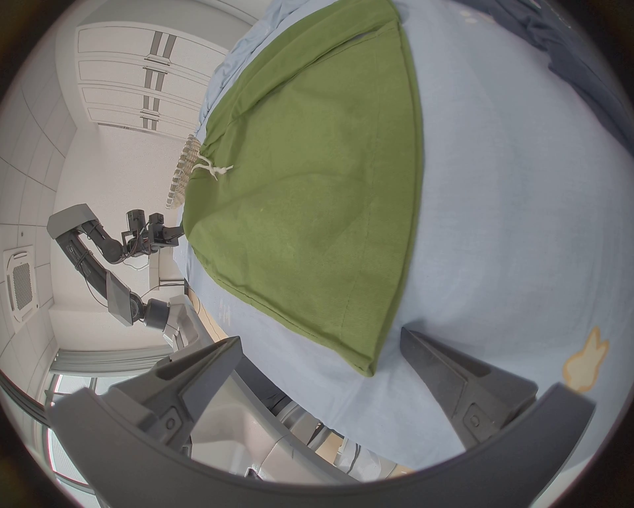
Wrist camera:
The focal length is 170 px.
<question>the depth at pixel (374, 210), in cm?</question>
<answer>Pixel (374, 210) sits about 8.4 cm away.</answer>
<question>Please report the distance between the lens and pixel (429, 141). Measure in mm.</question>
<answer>Approximately 68 mm.</answer>
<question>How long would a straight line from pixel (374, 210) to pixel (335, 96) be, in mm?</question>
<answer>My estimate is 104 mm.</answer>
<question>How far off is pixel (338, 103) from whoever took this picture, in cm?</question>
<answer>I'd say 10.2 cm.</answer>
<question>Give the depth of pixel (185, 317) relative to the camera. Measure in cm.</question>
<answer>The camera is 34.0 cm from pixel (185, 317).</answer>
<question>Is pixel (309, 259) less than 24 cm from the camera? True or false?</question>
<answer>true</answer>
